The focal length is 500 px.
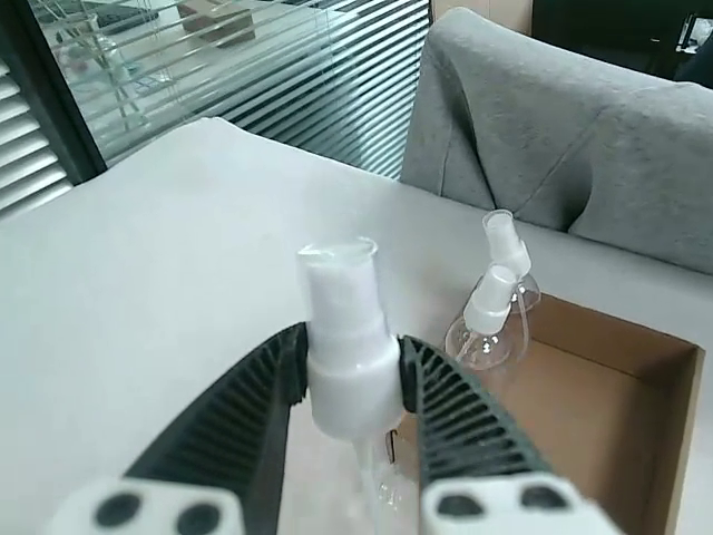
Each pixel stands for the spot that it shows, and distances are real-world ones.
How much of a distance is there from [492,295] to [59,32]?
659 millimetres

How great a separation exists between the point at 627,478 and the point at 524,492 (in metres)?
0.302

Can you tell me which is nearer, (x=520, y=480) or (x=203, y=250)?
(x=520, y=480)

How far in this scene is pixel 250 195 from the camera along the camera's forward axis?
22.46 inches

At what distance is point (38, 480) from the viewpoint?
1.146 feet

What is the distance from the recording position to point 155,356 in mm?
419

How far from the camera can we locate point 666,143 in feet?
1.020

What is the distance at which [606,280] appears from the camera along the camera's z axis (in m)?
0.442

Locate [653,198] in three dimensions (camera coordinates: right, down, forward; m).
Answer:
(0.205, -0.049, 0.359)

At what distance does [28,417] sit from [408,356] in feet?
1.266

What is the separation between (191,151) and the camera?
650 mm

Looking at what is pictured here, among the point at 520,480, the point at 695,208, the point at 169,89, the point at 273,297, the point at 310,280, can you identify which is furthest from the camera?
the point at 169,89

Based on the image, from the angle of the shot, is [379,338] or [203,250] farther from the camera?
[203,250]

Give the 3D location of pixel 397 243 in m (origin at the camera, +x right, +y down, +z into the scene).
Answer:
(0.032, -0.024, 0.496)

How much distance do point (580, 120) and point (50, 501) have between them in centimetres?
44.5

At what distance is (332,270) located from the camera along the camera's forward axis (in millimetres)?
114

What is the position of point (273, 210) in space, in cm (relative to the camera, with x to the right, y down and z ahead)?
(-10.0, -6.3, 54.8)

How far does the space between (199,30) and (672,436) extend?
0.809m

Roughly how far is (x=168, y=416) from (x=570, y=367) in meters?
0.306

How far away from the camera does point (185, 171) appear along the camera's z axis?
0.618 m

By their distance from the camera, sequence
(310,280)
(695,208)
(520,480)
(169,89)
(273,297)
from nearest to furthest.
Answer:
(520,480) → (310,280) → (695,208) → (273,297) → (169,89)

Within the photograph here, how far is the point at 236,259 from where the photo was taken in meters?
0.497
